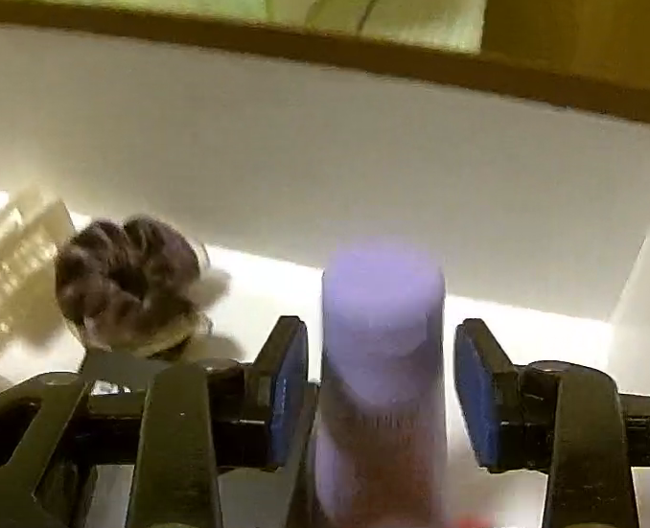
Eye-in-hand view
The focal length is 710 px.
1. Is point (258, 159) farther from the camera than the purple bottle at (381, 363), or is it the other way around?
Point (258, 159).
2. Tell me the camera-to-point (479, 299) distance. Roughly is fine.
About 26 centimeters.
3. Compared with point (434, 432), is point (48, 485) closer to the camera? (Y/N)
Y.
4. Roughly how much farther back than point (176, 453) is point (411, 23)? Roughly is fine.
About 30 centimeters.
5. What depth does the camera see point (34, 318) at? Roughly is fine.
About 27 centimeters.
